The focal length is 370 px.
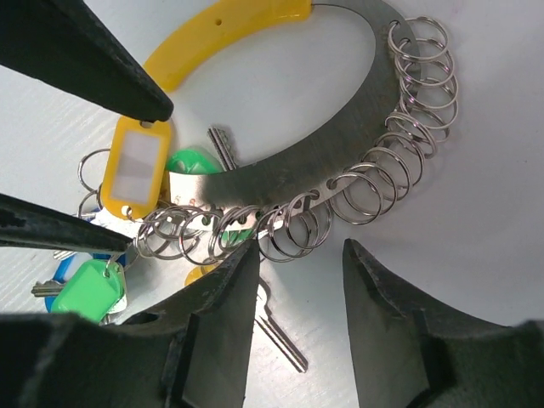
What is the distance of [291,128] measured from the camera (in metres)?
0.152

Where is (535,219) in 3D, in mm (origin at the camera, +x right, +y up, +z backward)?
(100, -6, -129)

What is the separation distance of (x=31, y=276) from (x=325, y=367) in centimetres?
15.1

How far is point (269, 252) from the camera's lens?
15.7 cm

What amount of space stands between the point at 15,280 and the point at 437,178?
0.207 metres

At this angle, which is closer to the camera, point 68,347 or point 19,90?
point 68,347

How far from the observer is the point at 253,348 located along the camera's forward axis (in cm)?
16.3

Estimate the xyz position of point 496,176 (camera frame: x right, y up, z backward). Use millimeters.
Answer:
(86, 11, -132)

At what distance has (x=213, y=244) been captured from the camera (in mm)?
161

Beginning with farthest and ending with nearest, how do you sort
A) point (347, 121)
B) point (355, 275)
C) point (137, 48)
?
point (137, 48)
point (347, 121)
point (355, 275)

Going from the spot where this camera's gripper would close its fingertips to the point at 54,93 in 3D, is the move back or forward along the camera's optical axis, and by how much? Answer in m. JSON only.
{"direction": "forward", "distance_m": 0.032}

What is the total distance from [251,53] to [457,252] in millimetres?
117

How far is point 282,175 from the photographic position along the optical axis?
150mm

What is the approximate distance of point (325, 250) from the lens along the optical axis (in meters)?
0.151

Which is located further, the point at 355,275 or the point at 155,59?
the point at 155,59

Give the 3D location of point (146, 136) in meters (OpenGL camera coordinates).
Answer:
(-0.052, 0.028, -0.158)

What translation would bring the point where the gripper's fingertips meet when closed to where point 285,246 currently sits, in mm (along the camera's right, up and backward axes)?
(-6, -1, -6)

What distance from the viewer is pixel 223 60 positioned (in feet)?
0.519

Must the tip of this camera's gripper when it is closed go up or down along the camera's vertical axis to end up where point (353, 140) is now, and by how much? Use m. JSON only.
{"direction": "up", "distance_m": 0.043}

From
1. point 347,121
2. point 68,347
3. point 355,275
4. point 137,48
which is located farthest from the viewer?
point 137,48

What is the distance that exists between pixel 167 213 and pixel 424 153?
11.0cm

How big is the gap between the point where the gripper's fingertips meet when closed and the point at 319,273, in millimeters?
15

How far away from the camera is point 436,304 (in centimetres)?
8.0

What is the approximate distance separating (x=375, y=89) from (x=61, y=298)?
16.1 centimetres

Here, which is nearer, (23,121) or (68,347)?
(68,347)

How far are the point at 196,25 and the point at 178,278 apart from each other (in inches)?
4.35

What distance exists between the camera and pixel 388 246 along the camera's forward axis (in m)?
0.144
